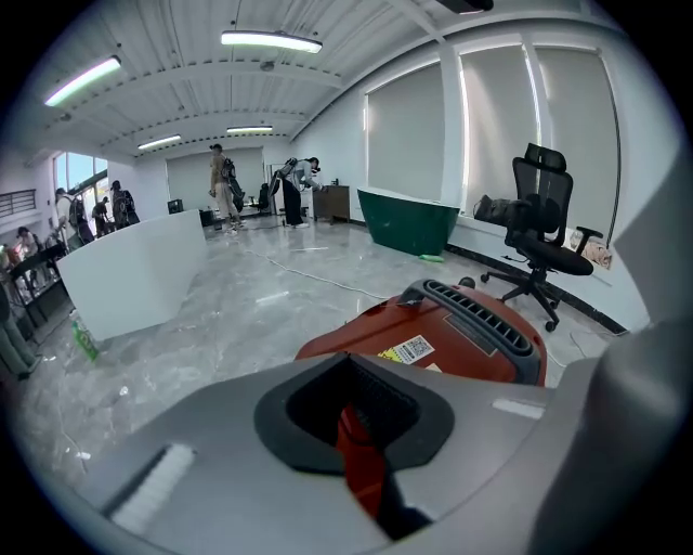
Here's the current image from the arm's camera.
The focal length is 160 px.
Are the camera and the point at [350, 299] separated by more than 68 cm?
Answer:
Yep
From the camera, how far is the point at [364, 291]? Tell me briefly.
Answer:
About 101 cm.
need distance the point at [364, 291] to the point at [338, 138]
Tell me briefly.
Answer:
Roughly 366 cm.
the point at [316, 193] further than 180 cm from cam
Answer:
Yep
